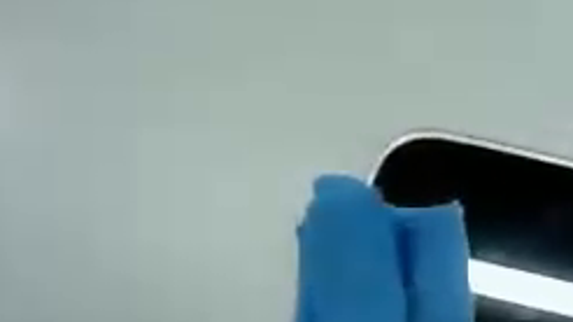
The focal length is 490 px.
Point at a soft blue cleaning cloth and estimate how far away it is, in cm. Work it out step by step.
Position in the image: (383, 271)
Endpoints: (299, 291), (469, 291)
Size in the image = 469 − 299 = 170 px
Actual size ≈ 4.2 cm
Distance = focal length × actual size ÷ size in the image = 490 × 4.2 ÷ 170 = 12.1 cm
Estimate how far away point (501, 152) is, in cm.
14.8
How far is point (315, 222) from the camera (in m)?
0.119
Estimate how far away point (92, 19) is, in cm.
25.2
